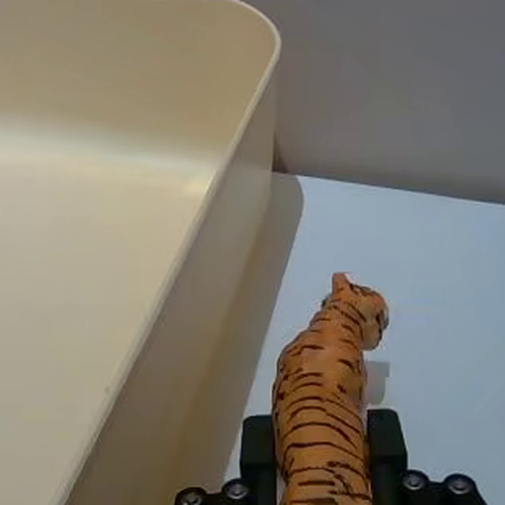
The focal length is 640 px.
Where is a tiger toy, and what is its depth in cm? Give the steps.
Location: (326, 387)
Edge pixels: (272, 417), (364, 422)
Apparent size = √((364 − 272)² + (422 − 417)²) = 92 px
True size ≈ 2.4 cm
Depth = focal length × true size / apparent size = 640 × 2.4 / 92 = 16.7 cm
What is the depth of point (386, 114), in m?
0.282
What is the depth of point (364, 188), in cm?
30.3
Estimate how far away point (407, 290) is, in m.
0.260
